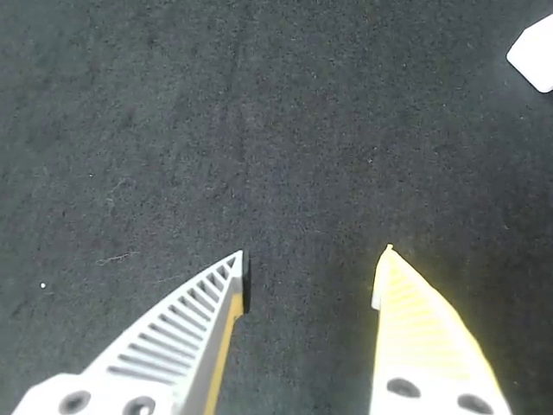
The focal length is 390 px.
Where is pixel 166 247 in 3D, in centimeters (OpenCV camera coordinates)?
(-4.9, 2.2, 19.1)

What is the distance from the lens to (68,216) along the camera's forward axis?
200 millimetres

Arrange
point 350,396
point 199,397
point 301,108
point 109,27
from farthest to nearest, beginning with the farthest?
point 109,27 → point 301,108 → point 350,396 → point 199,397

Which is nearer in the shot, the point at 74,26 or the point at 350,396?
the point at 350,396

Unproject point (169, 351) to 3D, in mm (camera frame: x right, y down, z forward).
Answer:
(-22, 33, 87)

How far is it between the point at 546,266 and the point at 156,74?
0.710 feet

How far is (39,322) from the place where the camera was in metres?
0.185

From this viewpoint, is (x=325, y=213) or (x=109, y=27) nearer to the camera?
(x=325, y=213)

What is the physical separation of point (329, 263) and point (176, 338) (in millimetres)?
104

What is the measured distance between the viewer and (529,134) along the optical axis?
0.633 feet

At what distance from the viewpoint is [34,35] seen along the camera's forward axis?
0.781ft

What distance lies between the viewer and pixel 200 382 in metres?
0.084

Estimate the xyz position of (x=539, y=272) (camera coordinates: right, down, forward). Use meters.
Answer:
(0.120, 0.031, 0.173)

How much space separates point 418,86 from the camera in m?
0.206

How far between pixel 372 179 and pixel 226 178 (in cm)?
7.3

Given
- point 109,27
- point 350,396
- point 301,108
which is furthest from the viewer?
point 109,27

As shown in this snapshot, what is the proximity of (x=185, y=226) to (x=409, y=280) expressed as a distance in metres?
0.115

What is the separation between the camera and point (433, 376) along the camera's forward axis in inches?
2.99

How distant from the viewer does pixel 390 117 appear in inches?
7.96

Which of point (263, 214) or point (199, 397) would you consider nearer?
point (199, 397)

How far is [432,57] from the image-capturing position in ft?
0.691

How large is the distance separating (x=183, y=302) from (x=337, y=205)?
0.105 m

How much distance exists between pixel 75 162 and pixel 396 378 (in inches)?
7.57
